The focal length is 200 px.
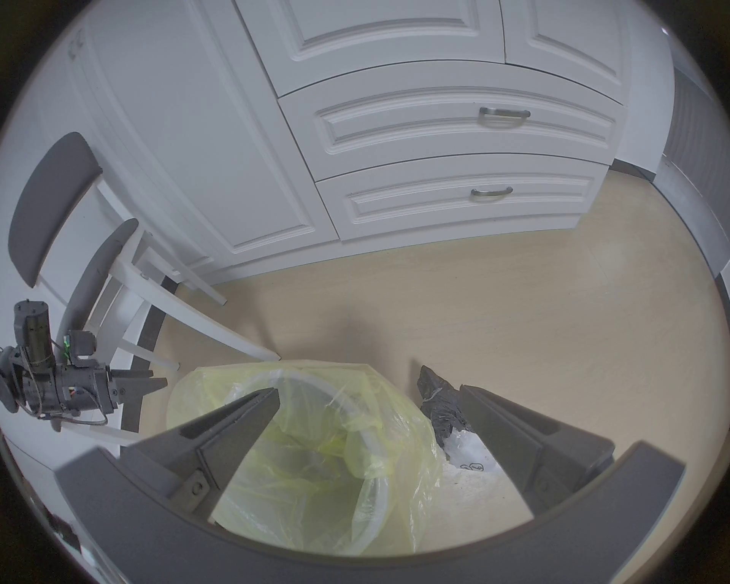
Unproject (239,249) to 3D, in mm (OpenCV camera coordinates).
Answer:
(-393, -133, 549)

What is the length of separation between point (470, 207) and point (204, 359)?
92.7 cm

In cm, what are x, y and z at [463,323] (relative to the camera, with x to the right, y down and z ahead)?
(22.6, 7.0, 42.1)

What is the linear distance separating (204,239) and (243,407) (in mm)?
655

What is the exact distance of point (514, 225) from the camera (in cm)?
48.3

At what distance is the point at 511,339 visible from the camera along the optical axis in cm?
37.1

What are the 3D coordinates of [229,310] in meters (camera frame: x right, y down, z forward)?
(-0.489, 0.063, 0.625)

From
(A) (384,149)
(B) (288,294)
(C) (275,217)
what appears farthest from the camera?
(B) (288,294)

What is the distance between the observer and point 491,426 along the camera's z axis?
6.3cm

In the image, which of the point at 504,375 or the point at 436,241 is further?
the point at 436,241

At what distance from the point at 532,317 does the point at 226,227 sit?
827 millimetres

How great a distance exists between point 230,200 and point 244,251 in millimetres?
192

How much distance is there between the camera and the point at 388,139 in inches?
12.27

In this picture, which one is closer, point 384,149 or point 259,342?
point 384,149

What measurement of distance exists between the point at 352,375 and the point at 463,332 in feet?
1.04

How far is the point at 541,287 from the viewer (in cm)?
40.8

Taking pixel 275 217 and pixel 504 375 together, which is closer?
pixel 504 375

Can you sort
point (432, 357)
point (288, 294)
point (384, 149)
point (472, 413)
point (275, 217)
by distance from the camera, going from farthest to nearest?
point (288, 294)
point (275, 217)
point (432, 357)
point (384, 149)
point (472, 413)

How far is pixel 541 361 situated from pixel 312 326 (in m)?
0.56

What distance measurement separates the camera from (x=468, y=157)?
1.084ft

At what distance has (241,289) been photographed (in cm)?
66.3

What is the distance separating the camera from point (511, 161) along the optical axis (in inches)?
12.64

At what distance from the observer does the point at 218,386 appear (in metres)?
0.21
